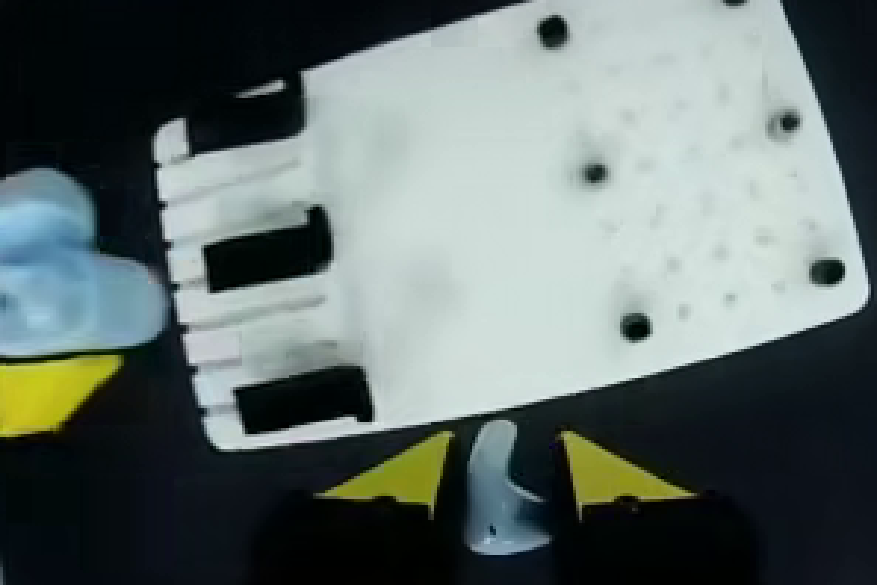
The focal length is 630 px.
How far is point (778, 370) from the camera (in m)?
0.24
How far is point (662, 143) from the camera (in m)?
0.25
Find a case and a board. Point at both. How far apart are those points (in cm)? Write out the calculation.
Case: at (45, 282), depth: about 11.2 cm
Board: at (518, 208), depth: about 24.9 cm
Gap in the image plane: about 10.8 cm
Depth gap = 24.9 - 11.2 = 13.7 cm
Distance = sqrt(gap in the image plane^2 + depth gap^2) = sqrt(10.8^2 + 13.7^2) = 17.4 cm
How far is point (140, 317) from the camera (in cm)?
13.3
